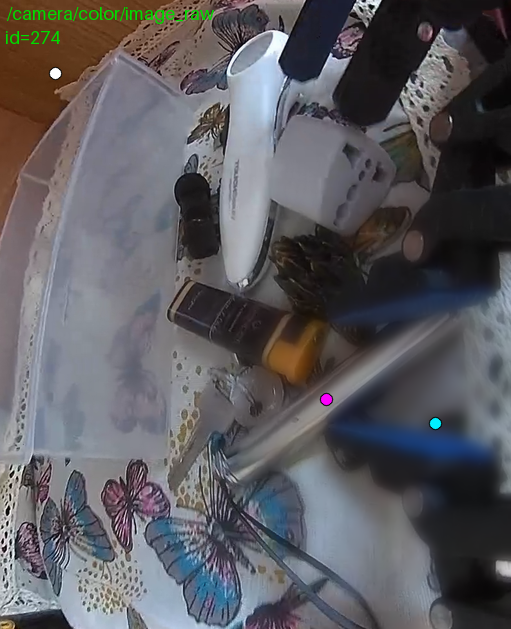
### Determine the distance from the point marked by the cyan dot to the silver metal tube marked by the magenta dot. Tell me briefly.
I'd say 3.5 centimetres.

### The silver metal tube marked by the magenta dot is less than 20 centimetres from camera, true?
yep

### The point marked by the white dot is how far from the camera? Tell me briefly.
Approximately 39.5 centimetres.

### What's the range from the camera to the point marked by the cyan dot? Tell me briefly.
10.4 centimetres from the camera.

